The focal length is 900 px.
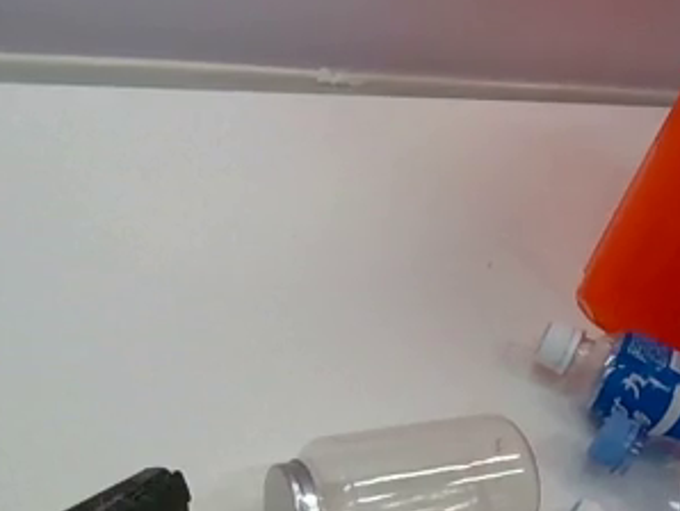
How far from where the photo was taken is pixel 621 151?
799mm

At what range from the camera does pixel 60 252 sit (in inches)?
21.71

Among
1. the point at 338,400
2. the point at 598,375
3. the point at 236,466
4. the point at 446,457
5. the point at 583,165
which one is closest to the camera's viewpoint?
the point at 446,457

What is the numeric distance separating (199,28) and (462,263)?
0.877 ft

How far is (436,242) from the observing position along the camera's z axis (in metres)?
0.641

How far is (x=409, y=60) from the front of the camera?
2.592 feet

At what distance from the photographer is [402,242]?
0.632m

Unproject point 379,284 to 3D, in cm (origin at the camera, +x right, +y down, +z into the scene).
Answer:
(2.7, 1.9, 59.8)

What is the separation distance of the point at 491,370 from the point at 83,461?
0.825ft

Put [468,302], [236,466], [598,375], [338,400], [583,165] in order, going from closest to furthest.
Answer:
1. [236,466]
2. [338,400]
3. [598,375]
4. [468,302]
5. [583,165]

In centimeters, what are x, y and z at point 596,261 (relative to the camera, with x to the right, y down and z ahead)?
(18.2, 0.3, 62.1)

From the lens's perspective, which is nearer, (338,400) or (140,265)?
(338,400)

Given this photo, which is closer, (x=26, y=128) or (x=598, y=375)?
(x=598, y=375)

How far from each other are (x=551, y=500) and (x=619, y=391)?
80 millimetres

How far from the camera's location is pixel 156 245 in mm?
574

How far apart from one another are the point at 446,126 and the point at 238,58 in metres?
0.171

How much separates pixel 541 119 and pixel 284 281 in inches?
13.27

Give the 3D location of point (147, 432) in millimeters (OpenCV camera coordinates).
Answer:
(-99, 93, 475)

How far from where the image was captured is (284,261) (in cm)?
59.0

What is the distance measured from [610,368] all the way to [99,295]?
30.5 cm

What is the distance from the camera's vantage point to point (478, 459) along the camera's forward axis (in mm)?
435

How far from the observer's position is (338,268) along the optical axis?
599 millimetres

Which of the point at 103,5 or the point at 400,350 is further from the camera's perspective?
the point at 103,5
